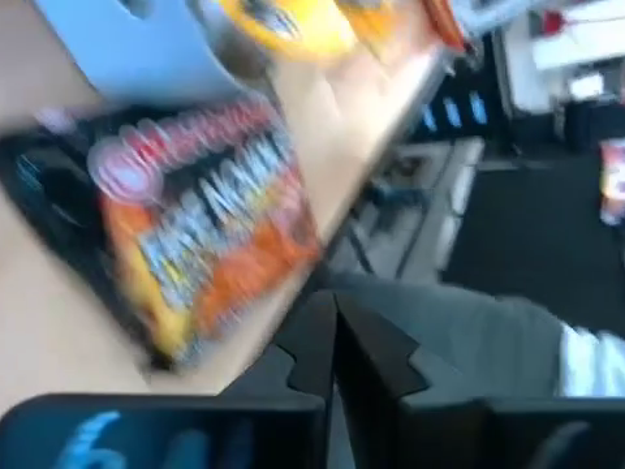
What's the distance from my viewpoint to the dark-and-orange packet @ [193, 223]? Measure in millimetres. The depth is 178 millimetres.
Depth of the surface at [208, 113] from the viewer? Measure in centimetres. It's roughly 18.9 centimetres from the lens.
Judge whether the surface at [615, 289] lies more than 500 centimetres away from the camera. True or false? false
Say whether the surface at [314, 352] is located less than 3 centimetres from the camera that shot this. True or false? false
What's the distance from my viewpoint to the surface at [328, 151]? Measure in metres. That's 0.324 metres.
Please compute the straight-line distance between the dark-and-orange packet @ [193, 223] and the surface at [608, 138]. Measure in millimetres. The distance is about 3651 millimetres.
